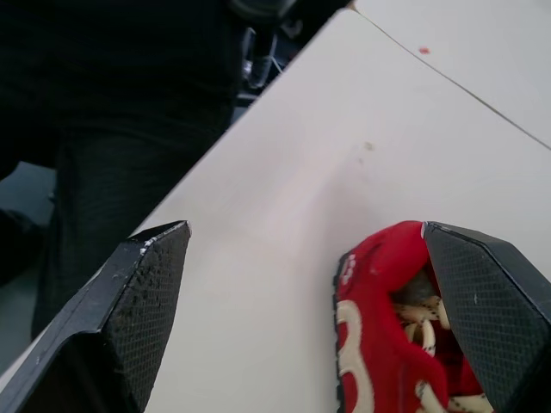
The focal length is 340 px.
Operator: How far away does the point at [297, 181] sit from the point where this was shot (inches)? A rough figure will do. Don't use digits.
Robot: Eight inches.
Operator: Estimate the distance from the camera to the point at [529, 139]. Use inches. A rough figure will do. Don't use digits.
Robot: Ten inches.
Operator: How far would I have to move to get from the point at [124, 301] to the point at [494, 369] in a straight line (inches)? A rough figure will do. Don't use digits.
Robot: Three inches.
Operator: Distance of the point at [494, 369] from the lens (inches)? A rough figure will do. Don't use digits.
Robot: Three inches.
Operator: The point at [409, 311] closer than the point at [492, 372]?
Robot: No.
